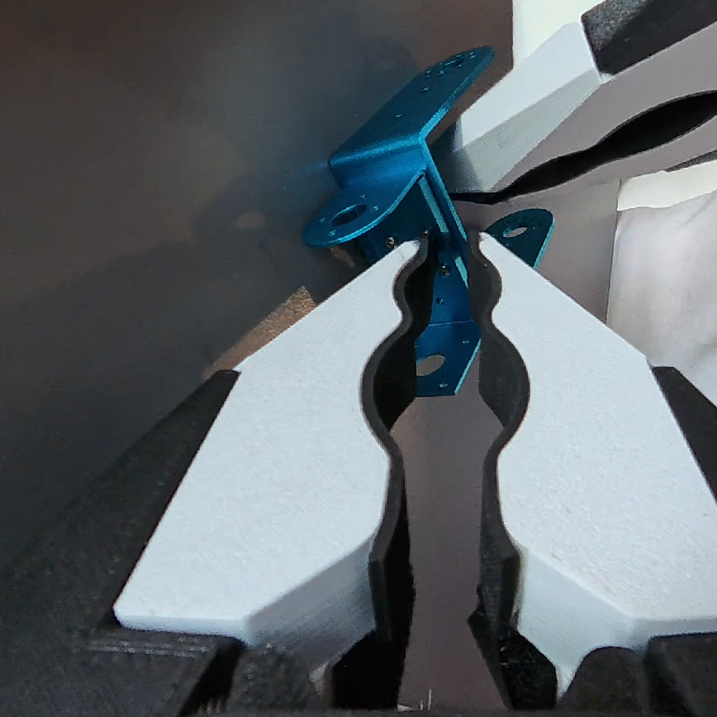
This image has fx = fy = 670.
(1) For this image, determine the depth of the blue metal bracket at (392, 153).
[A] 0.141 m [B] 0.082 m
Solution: A
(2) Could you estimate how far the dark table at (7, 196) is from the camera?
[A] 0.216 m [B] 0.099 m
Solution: B
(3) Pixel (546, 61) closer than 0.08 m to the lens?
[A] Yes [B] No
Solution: B
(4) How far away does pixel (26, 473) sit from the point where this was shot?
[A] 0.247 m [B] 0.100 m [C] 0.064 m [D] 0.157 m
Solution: B
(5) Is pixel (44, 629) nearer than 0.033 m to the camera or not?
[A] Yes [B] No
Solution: B
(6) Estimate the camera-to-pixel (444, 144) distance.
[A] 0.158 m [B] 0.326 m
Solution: A
